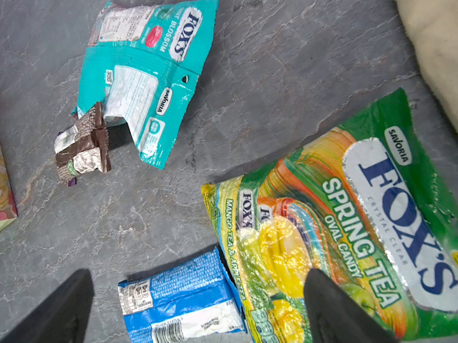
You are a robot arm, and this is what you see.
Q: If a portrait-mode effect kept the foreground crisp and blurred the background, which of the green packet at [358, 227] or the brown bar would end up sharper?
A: The green packet.
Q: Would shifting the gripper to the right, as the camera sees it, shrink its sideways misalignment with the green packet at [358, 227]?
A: Yes.
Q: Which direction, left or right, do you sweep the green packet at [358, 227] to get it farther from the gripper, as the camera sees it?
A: Right.
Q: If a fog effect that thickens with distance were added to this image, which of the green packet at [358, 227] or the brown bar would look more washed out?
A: The brown bar.
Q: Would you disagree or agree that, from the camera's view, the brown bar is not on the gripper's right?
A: Agree.
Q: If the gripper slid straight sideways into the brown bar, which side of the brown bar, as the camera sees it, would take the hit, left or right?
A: Right.
